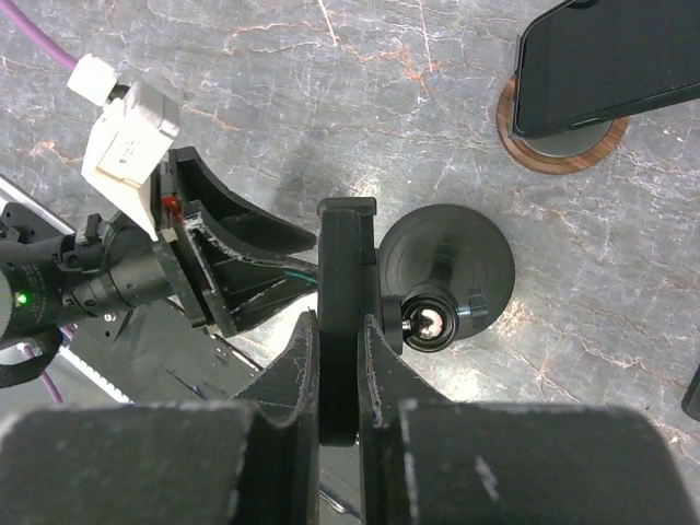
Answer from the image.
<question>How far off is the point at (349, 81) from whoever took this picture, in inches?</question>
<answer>about 14.6 in</answer>
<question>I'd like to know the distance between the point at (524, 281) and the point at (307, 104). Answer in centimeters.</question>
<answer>about 24.1 cm</answer>
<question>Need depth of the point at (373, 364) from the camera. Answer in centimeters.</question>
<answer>about 9.6 cm</answer>
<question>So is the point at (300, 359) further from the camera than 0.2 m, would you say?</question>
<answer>no</answer>
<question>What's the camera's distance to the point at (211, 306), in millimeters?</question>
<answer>about 268 mm</answer>
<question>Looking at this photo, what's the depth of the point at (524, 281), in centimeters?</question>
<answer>about 34.2 cm</answer>
